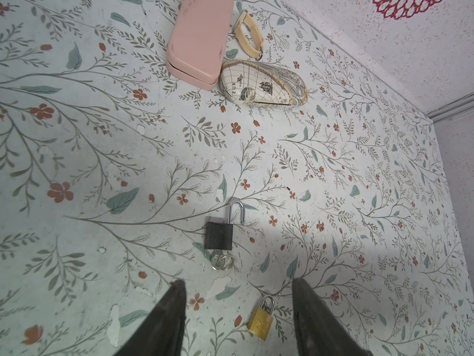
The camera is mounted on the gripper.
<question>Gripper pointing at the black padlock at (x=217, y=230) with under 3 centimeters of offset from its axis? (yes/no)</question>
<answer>No.</answer>
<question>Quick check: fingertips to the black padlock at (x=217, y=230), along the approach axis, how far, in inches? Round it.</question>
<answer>5 inches.</answer>
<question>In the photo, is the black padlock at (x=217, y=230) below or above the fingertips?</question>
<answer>The black padlock at (x=217, y=230) appears above the fingertips in the photo.</answer>
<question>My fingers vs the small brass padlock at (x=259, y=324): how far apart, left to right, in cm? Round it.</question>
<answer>Right by 2 centimeters.</answer>
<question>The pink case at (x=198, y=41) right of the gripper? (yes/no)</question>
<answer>No.</answer>
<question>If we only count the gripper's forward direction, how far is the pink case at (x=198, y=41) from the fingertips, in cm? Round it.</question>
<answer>24 centimeters.</answer>
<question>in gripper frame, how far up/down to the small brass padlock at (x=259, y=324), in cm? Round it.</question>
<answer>Down by 15 centimeters.</answer>
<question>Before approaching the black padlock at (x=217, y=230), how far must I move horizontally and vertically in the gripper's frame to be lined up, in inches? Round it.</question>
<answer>Left by 1 inch, down by 3 inches.</answer>
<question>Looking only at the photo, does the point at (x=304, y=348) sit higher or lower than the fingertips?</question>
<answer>In the photo, the point at (x=304, y=348) appears lower than the fingertips.</answer>
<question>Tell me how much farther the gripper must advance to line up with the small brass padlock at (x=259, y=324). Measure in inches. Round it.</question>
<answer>3 inches.</answer>
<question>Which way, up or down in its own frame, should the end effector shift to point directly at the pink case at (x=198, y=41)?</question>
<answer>It's up in the gripper's frame.</answer>
